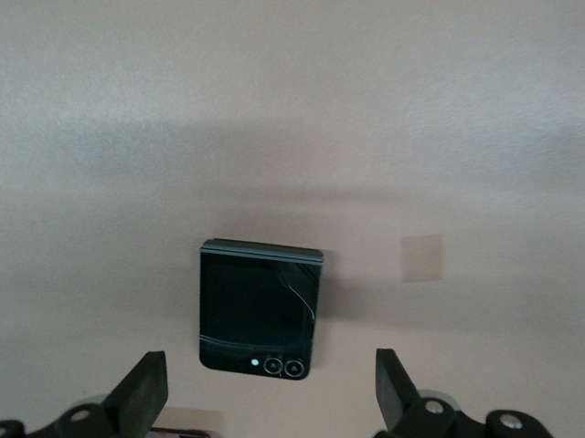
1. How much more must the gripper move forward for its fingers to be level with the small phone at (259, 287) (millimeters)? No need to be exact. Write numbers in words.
forty-six millimetres
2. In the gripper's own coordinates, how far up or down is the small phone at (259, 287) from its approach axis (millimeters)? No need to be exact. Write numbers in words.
up twenty millimetres
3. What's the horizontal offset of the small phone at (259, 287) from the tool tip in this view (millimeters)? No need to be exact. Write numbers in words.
left eleven millimetres
